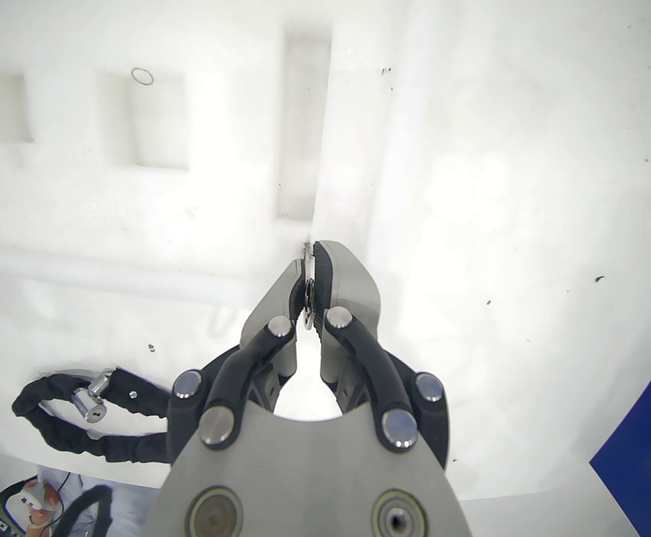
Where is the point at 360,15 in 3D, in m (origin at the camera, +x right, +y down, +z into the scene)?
(0.019, -0.107, 0.102)

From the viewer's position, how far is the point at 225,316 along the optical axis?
0.21 metres

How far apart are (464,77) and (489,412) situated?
0.990 ft

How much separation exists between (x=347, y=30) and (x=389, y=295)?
16.5 cm

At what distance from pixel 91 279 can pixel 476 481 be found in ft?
1.56

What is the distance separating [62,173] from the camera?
0.13 meters

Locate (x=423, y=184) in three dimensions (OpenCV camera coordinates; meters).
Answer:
(0.070, -0.047, 0.159)

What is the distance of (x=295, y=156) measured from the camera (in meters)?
0.13

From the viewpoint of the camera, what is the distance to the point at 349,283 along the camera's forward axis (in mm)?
104

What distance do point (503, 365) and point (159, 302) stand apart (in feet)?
1.03

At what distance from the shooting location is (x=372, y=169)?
125mm

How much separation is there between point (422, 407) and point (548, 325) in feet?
0.71

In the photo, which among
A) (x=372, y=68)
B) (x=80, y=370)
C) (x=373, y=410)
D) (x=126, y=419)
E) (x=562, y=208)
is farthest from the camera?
(x=126, y=419)

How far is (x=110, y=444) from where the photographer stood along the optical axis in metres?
0.28

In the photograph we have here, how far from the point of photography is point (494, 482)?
292mm

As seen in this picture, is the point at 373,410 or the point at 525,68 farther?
the point at 525,68

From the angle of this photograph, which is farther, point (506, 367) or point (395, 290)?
point (506, 367)

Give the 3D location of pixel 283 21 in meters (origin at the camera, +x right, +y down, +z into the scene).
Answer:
(-0.016, -0.107, 0.105)

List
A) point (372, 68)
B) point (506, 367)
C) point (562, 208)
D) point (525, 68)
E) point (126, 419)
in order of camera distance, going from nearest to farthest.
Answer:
point (372, 68), point (525, 68), point (562, 208), point (506, 367), point (126, 419)

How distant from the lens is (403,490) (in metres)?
0.05

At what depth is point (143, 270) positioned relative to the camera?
14.8 cm

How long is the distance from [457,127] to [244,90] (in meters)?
0.13

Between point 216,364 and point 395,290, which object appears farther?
point 395,290
